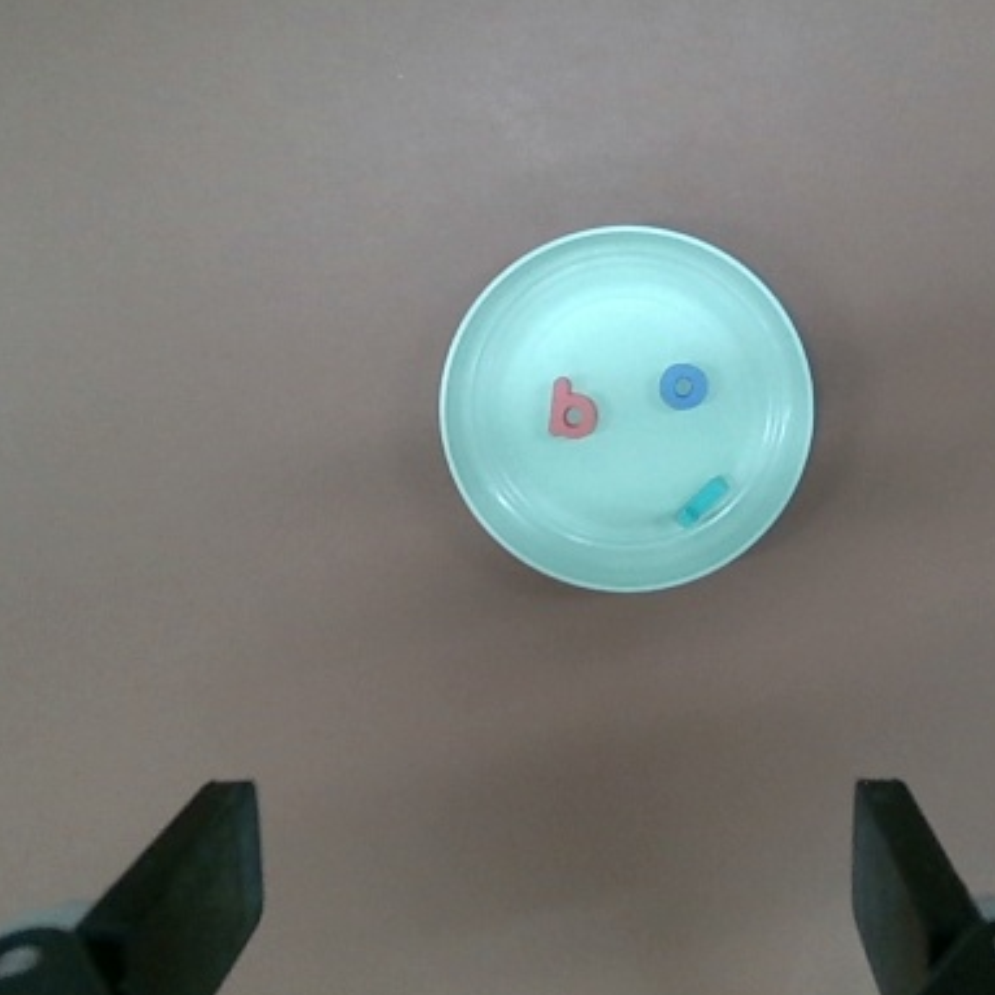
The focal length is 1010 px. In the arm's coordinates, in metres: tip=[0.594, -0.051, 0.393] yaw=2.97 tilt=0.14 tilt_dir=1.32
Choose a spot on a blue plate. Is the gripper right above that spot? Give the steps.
Blue plate: pixel (624, 377)
Going straight down, the gripper lands at: (612, 371)
Offset right in the image ≈ 0.007 m
Offset up in the image ≈ -0.003 m
Image right, in the arm's axes = (cos(yaw), sin(yaw)) = (cos(2.97), sin(2.97)) = (-0.985, 0.171)
Image up, in the arm's axes = (-sin(yaw), cos(yaw)) = (-0.171, -0.985)
Move = offset right * image right + offset up * image up = 0.007 * (-0.985, 0.171) + (-0.003) * (-0.171, -0.985) = (-0.006, 0.004) m
Target = tip + move = (0.594, -0.051) + (-0.006, 0.004) = (0.588, -0.047) m
Distance to move = sqrt((-0.006)^2 + 0.004^2) = 0.007 m
Lined up (within 0.02 m)? 0.007 < 0.02, so yes
